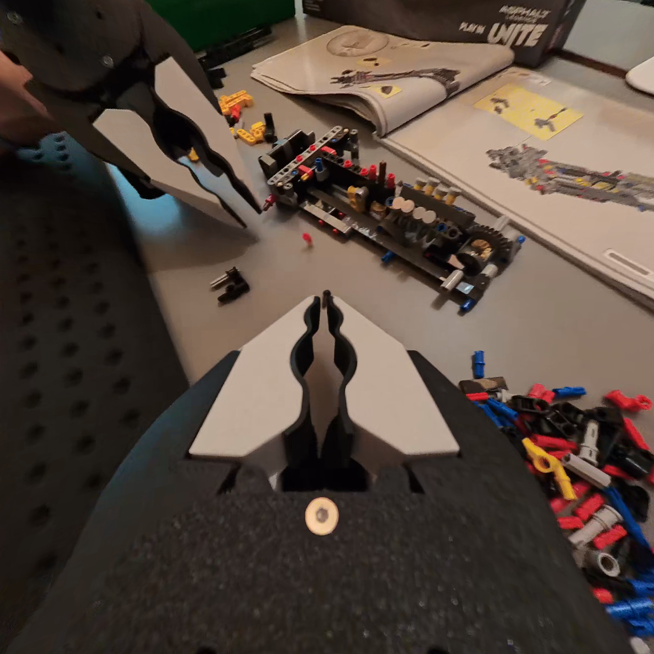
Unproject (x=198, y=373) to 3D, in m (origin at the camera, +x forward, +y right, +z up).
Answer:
(0.178, -0.083, -0.030)

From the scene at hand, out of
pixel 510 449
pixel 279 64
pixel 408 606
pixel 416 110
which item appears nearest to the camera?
pixel 408 606

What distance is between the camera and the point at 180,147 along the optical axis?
21.8 cm

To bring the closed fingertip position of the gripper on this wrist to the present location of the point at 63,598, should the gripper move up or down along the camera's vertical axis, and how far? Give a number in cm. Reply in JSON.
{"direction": "down", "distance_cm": 5.8}

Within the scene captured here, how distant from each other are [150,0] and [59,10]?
338mm

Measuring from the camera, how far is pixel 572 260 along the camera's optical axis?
19.1cm

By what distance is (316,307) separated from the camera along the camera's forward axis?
126 mm

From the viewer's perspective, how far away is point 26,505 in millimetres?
132

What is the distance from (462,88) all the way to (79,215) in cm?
38.6

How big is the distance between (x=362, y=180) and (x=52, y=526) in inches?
10.47

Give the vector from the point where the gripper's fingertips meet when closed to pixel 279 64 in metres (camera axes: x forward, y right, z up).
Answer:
(0.221, -0.064, 0.342)

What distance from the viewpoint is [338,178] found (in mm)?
225

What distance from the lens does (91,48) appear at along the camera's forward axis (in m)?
0.159

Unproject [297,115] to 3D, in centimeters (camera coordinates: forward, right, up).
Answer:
(31.3, -3.4, 24.2)

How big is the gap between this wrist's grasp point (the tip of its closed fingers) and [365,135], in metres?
0.228

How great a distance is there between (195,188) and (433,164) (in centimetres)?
20.0

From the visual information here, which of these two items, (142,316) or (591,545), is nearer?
(591,545)

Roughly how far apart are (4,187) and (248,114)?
0.254 m

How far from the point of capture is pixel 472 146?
0.822 feet

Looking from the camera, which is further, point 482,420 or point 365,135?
point 365,135

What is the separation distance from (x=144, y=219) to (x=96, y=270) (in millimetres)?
79

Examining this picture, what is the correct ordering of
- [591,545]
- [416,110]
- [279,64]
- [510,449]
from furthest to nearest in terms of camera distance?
[279,64] > [416,110] > [591,545] > [510,449]

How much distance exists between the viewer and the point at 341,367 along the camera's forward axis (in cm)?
11.0

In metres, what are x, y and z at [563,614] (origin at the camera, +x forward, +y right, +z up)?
(0.039, 0.034, -0.041)

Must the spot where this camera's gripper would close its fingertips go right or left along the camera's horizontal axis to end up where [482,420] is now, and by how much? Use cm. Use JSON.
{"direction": "right", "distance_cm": 4.1}

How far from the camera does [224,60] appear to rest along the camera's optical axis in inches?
15.61

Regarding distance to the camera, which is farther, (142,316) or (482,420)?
(142,316)
